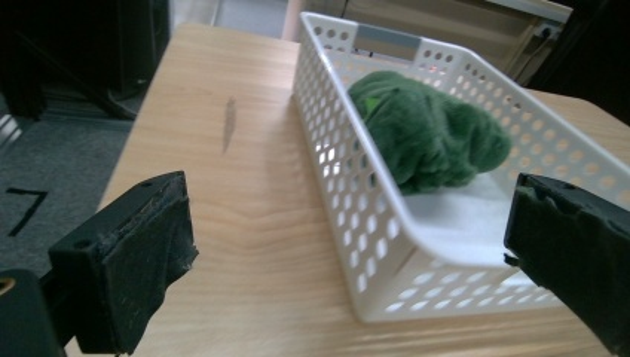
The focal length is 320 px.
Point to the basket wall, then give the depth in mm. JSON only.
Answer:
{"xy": [335, 156], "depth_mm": 217}

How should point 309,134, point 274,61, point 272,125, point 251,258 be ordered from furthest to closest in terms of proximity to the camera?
1. point 274,61
2. point 272,125
3. point 309,134
4. point 251,258

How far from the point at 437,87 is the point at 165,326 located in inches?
15.00

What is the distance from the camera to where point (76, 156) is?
3.543 ft

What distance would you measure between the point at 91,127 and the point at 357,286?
135.9 cm

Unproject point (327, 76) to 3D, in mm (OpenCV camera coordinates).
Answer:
(10, -72, 229)

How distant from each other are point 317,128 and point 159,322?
0.168 meters

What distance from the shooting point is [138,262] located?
0.215ft

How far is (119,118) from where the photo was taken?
4.105 ft

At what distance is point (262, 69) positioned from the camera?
39.1 centimetres

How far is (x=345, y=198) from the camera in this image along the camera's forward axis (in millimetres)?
197

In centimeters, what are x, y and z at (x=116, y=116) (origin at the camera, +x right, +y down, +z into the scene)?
(-76.5, -23.7, 124.1)

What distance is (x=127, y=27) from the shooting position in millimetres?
1122

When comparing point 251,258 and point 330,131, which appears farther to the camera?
point 330,131

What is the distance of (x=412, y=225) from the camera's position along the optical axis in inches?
4.97

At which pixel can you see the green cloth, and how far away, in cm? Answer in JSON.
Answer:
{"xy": [427, 134], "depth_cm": 23.5}

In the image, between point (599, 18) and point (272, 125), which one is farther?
point (599, 18)

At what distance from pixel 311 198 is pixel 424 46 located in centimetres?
24.3

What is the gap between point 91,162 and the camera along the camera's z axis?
3.534 feet
